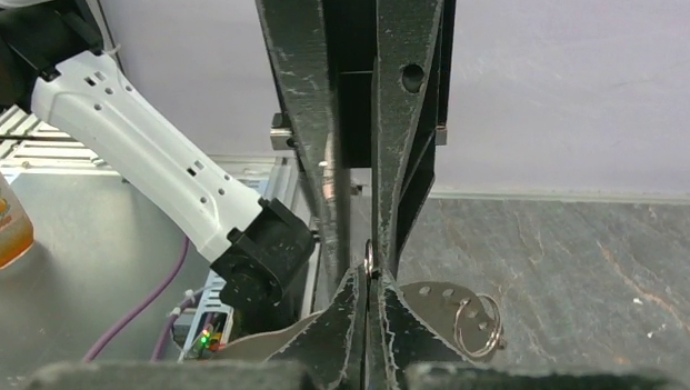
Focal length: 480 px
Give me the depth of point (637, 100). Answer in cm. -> 66.5 centimeters.
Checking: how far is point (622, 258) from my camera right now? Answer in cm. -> Close to 59.0 centimeters.
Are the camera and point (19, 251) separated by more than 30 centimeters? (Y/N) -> Y
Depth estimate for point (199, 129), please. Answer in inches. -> Estimated at 30.0 inches.
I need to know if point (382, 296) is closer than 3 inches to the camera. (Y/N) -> N
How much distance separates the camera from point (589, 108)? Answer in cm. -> The depth is 67.9 centimeters.
